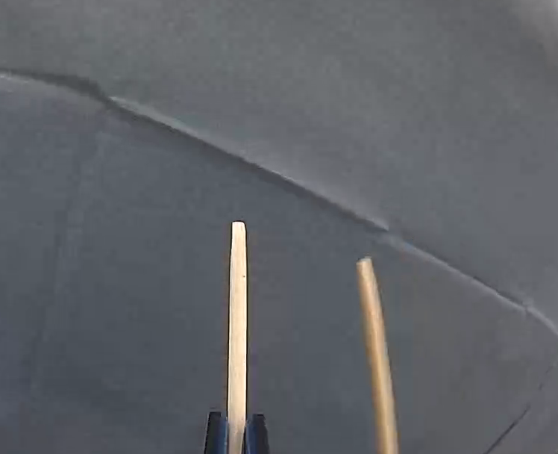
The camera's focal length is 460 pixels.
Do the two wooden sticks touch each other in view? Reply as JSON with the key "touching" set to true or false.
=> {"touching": false}
Which is at less depth: the spot at pixel <160, 128> or the wooden chopstick at pixel <238, 352>?
=> the wooden chopstick
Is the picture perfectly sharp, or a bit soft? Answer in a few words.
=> A bit soft
Note to self: check how much farther the surface at <368, 400> is from the camera than the surface at <280, 289>. (in millimetres)
=> about 74 millimetres
I want to know how far the surface at <72, 399> is from the camera. (in millimetres)
=> about 300 millimetres
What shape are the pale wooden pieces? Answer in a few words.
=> Long and thin
